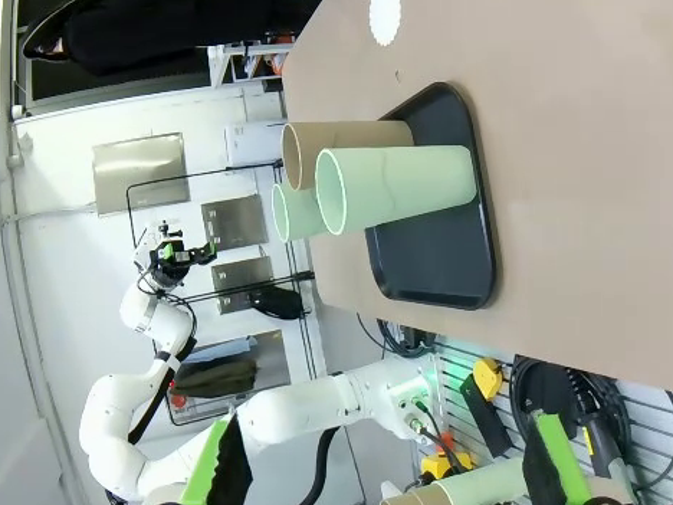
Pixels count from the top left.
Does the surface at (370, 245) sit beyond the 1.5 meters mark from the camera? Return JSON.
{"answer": false}
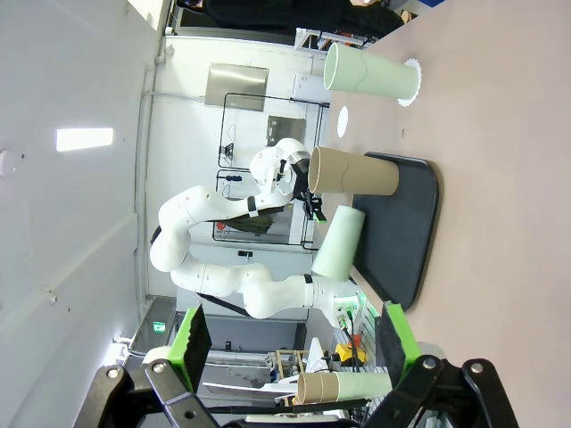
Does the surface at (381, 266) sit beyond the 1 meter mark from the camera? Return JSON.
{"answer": false}
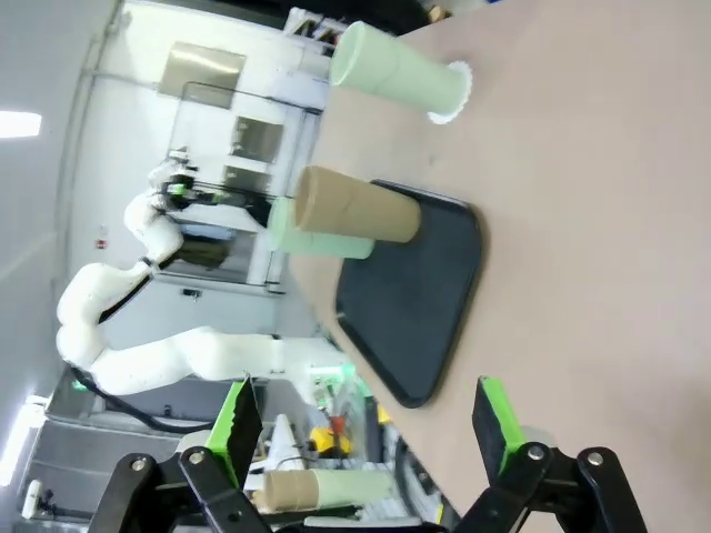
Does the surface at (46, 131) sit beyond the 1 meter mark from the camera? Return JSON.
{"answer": true}
